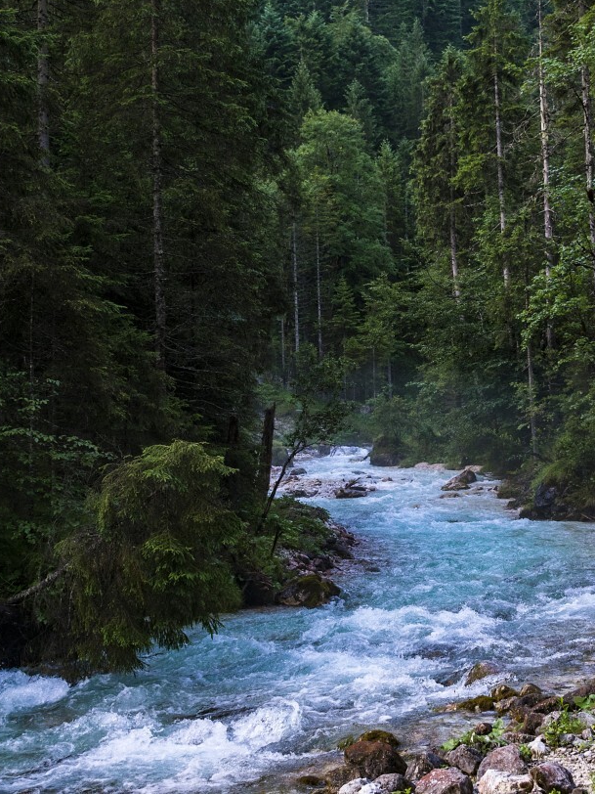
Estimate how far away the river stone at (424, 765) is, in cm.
609.0
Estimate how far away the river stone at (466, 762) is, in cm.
612.7
